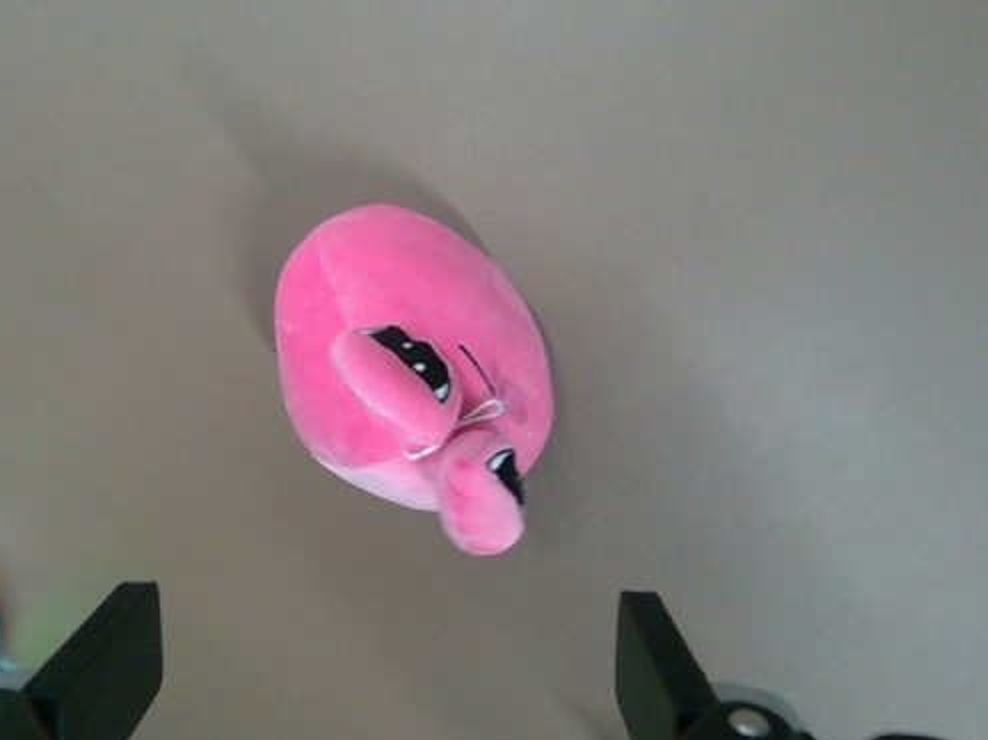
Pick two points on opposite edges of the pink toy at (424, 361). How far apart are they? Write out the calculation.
Actual size ≈ 13.7 cm
Edges: (354, 482), (486, 256)
Apparent size = √((486 − 354)² + (482 − 256)²) = 262 px
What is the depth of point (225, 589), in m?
0.58
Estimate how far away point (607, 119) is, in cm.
45.8
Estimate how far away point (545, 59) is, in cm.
45.0
